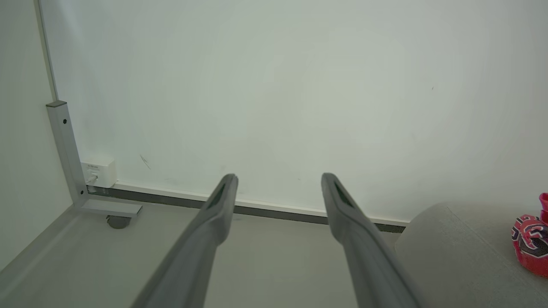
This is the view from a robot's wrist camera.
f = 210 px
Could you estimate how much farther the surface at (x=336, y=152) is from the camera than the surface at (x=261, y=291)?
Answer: 14.3 cm
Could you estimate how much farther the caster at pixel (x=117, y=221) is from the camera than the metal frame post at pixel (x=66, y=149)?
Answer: 11.3 cm
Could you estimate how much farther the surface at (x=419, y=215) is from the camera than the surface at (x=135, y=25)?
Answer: 9.4 cm
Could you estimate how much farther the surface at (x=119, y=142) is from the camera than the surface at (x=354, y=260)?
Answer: 59.4 cm
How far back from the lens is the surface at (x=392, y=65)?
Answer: 59.4 cm
